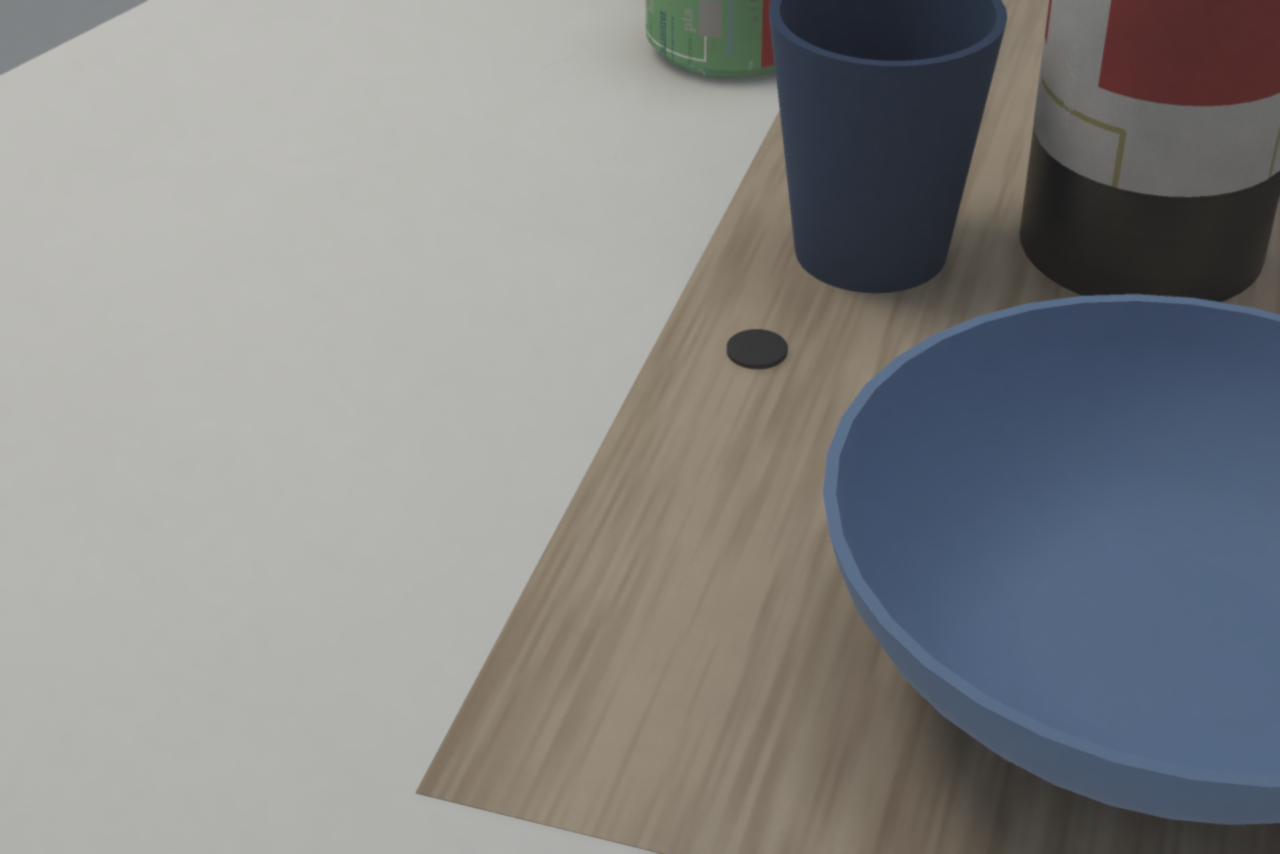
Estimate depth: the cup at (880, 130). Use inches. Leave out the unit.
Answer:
20.6
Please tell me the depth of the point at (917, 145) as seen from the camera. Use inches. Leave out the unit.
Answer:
20.8
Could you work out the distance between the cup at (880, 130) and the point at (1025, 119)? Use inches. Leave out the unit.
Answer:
5.7
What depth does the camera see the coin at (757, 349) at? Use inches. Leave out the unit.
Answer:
21.3
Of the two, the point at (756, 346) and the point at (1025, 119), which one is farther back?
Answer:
point at (1025, 119)
